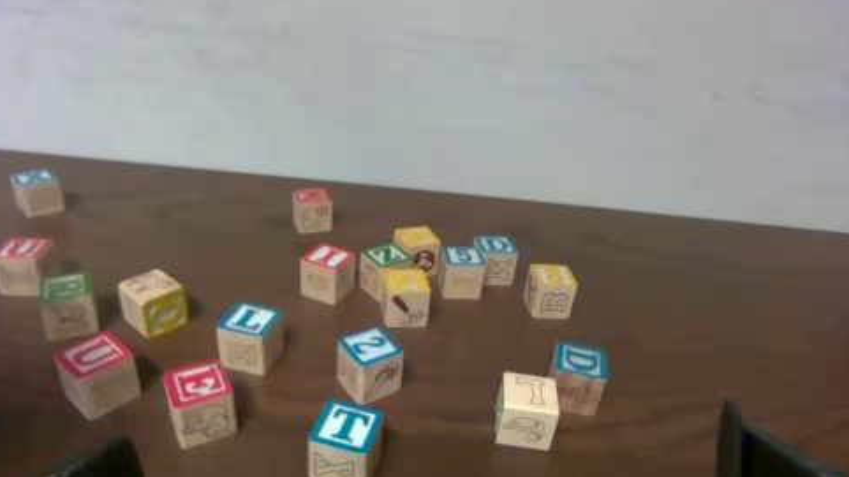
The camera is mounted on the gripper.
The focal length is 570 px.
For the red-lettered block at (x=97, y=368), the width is 3.9 centimeters.
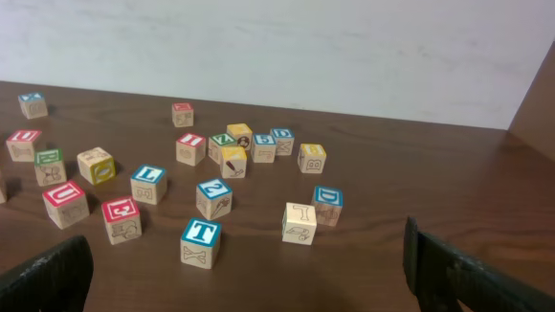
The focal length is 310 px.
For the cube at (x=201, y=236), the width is 3.4 centimeters.
